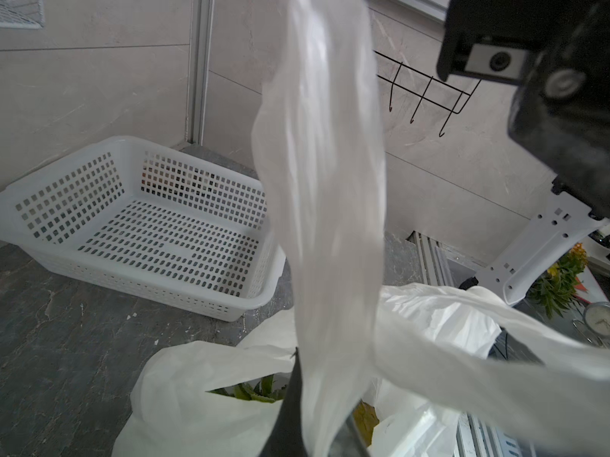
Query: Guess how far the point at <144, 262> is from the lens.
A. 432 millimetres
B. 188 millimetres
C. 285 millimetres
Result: A
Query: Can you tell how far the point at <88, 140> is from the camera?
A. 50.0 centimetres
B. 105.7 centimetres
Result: A
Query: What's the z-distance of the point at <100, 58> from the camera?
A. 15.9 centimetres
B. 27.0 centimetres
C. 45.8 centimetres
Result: C
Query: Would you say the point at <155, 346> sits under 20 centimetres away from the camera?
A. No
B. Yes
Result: A
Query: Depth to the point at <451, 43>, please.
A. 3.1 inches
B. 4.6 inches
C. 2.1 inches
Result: A
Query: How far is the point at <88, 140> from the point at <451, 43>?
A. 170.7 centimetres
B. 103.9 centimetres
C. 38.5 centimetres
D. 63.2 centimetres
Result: D
